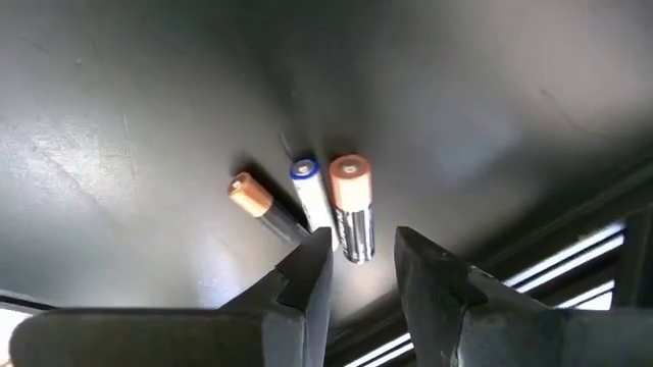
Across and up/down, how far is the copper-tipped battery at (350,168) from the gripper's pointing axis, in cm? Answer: left 0.3; up 2.2
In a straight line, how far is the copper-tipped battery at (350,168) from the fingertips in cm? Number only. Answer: 2.5
